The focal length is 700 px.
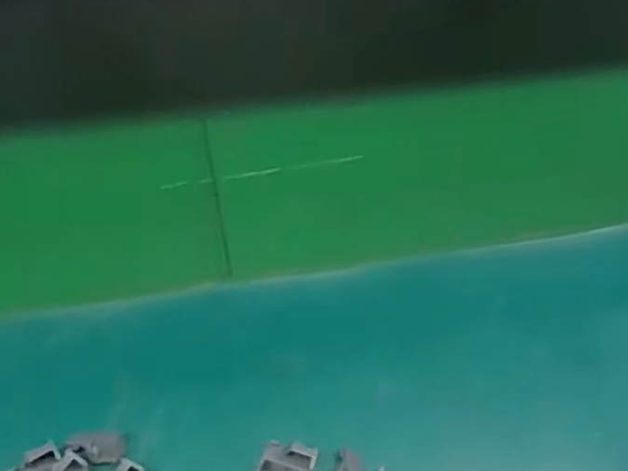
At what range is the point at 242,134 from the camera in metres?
0.429

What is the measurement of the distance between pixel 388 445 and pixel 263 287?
90 mm

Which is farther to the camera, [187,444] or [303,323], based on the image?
[303,323]

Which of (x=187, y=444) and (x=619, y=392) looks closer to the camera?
(x=187, y=444)

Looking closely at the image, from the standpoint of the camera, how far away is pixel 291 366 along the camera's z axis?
31.3cm

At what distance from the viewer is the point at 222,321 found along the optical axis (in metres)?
0.316

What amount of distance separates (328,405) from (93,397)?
103mm

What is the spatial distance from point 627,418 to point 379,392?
0.114 m

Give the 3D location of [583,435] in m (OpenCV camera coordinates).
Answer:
(0.119, 0.089, 0.308)

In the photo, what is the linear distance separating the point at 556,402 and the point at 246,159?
218 mm

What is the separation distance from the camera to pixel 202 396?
0.301 meters

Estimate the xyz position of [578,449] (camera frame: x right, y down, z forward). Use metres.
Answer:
(0.116, 0.094, 0.304)

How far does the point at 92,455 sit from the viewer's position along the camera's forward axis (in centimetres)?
28.0

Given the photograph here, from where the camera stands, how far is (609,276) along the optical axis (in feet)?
1.188

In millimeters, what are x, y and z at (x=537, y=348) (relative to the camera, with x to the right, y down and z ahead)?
(106, 54, 332)

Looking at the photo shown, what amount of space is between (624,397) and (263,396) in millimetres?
167

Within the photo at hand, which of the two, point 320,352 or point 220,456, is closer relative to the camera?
point 220,456

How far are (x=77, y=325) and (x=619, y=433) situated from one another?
0.249m

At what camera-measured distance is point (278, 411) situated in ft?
0.995

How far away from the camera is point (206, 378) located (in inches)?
12.04

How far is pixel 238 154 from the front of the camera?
41.9 centimetres
